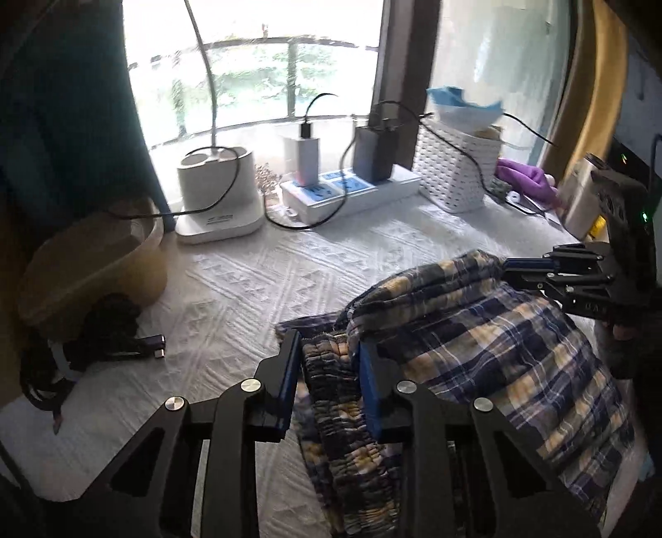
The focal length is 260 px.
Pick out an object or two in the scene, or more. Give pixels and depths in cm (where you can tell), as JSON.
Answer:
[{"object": "tan bowl", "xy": [95, 265]}, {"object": "power strip", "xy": [352, 190], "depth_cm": 27.5}, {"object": "gathered elastic waistband", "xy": [331, 373], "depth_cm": 14.3}]

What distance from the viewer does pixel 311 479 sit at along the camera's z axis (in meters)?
0.104

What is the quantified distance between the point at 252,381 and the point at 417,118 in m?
0.350

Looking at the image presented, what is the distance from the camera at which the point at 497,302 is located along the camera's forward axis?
6.54 inches

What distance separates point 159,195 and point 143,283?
0.104 metres

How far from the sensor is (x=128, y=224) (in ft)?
0.519

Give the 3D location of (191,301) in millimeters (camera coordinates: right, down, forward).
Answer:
(-111, 21, 183)

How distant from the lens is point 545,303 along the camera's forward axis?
163 millimetres

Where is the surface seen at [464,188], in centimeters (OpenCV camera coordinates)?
(17.6, -11.3, 28.4)

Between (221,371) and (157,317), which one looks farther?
(157,317)

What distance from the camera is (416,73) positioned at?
27.4 centimetres

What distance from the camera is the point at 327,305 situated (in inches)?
7.67

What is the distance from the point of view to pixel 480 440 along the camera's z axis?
0.167ft

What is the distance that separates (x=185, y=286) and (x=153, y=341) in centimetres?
6.0

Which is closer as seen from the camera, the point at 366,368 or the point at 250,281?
the point at 366,368

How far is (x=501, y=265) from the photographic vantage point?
19.1 centimetres

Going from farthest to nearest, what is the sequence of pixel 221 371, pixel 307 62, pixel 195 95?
1. pixel 307 62
2. pixel 195 95
3. pixel 221 371

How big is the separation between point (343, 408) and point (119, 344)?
163 millimetres
